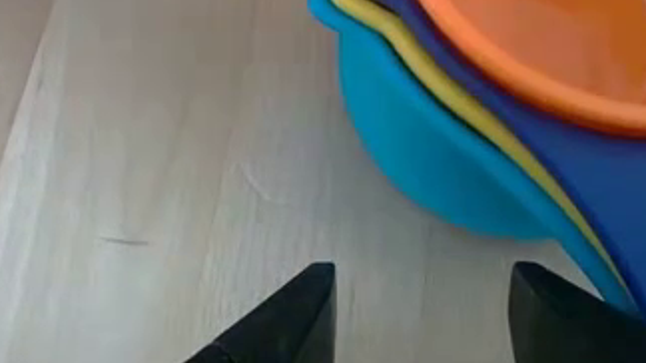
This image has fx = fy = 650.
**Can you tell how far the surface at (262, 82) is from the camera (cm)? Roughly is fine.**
15

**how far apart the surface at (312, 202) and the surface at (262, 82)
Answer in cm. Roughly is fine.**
3

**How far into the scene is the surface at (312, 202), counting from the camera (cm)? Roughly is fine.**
14

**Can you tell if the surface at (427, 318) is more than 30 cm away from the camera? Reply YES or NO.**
NO

